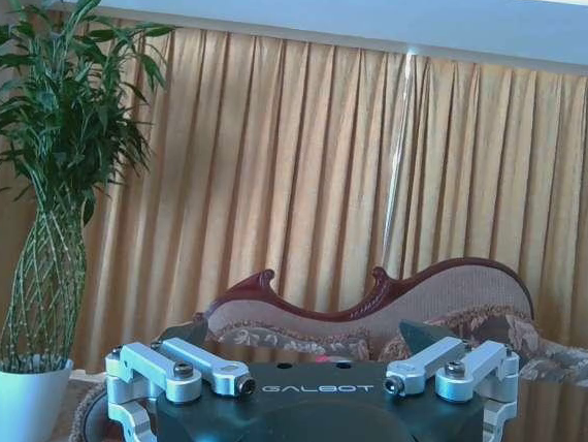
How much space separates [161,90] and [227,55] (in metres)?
0.477

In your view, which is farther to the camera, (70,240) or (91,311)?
(91,311)

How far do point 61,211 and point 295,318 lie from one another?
120.9 centimetres

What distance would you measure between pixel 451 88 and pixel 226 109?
146.6 centimetres

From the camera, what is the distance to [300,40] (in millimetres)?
2637

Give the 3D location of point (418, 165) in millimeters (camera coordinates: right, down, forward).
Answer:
(795, -353, 2634)

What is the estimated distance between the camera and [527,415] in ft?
2.112

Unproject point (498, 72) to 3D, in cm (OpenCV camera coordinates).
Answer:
(133.9, -96.9, 270.4)

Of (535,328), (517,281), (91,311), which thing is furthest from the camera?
(91,311)

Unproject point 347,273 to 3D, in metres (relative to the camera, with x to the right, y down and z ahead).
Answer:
(0.332, 0.328, 2.556)

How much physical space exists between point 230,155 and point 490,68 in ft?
5.874

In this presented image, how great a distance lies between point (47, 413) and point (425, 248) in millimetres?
2245

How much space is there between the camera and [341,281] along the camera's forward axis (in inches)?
100.90

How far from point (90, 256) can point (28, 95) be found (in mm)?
1069

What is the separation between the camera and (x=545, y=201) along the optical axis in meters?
2.643

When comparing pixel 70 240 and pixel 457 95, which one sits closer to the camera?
pixel 70 240

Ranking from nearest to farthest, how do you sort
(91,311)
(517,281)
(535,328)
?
(535,328) → (517,281) → (91,311)

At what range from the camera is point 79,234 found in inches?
75.91

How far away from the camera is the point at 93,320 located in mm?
2463

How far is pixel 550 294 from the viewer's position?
261.5cm

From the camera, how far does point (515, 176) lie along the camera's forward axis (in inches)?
104.53

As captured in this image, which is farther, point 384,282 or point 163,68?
point 163,68

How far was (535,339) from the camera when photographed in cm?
175.2
